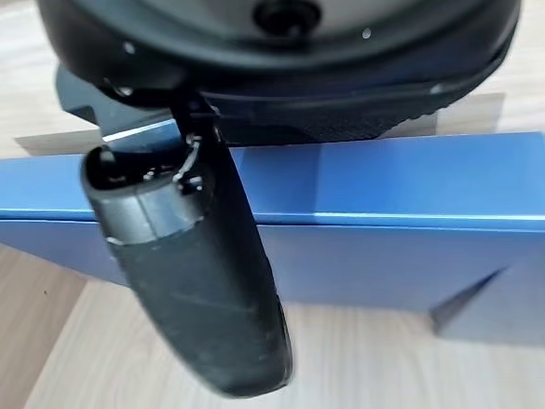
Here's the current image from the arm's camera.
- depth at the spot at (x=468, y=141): 0.10 meters.
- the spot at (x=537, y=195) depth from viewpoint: 0.09 meters.
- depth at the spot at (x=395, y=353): 0.28 meters.
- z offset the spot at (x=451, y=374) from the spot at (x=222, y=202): 0.20 meters.
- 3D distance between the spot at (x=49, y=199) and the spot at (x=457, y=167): 0.19 meters.
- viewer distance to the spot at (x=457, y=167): 0.10 meters.
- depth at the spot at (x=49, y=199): 0.15 meters.
